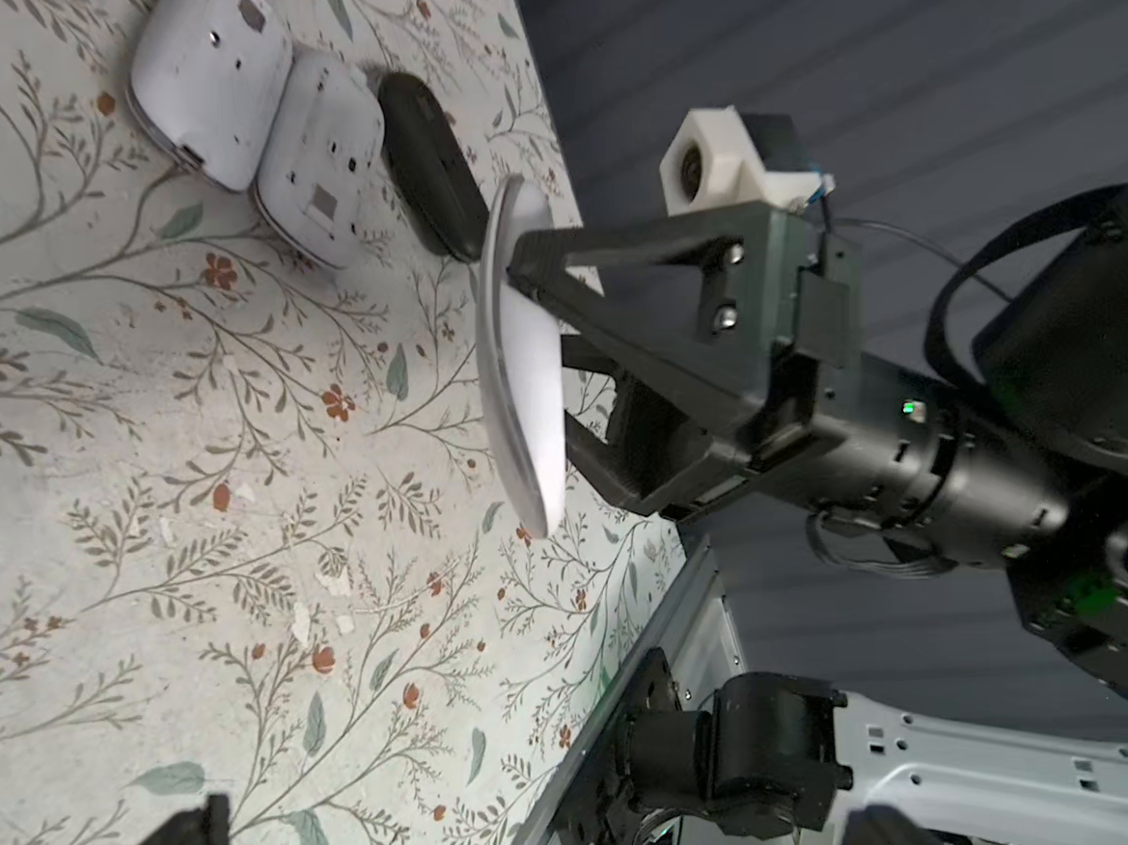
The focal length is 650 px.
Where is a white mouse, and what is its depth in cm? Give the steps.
Position in the image: (214, 49)
Opposite edges: (137, 42), (280, 91)
Size in the image = √((280 − 137)² + (91 − 42)²) = 151 px
Actual size ≈ 6.1 cm
Depth = focal length × actual size / size in the image = 650 × 6.1 / 151 = 26.3 cm
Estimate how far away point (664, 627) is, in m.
0.59
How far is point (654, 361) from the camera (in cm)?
17.9
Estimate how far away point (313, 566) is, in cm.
29.2
